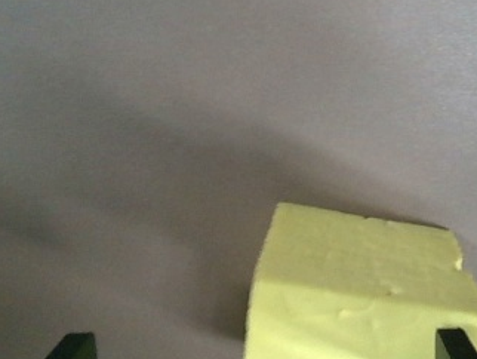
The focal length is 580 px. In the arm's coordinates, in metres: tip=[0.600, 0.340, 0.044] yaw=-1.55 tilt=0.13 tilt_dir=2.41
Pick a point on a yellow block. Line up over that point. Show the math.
Yellow block: at (353, 355)
Where the gripper would land: (268, 337)
Gap right in the image: about 0.024 m
Gap up in the image: about 0.006 m (measured parallel to the ground, though from here the point appears below the landing spot)
Image right, in the arm's axes = (cos(yaw), sin(yaw)) = (cos(-1.55), sin(-1.55)) = (0.021, -1.000)
Image up, in the arm's axes = (-sin(yaw), cos(yaw)) = (1.000, 0.021)
Move = gap right * image right + gap up * image up = 0.024 * (0.021, -1.000) + 0.006 * (1.000, 0.021) = (0.007, -0.024) m
New position = tip + move = (0.600, 0.340) + (0.007, -0.024) = (0.607, 0.316) m
Distance to move = sqrt(0.007^2 + (-0.024)^2) = 0.025 m
Lined up before the move (within 0.02 m)? 0.025 >= 0.02, so no
